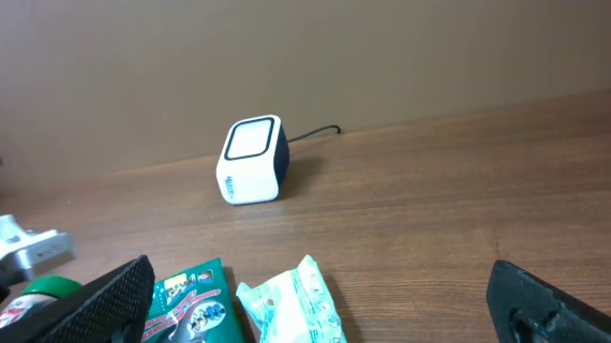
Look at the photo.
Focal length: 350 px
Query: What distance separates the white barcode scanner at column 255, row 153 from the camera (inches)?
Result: It's 19.4 in away.
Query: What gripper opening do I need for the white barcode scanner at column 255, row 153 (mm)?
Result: I'd put it at 103 mm.
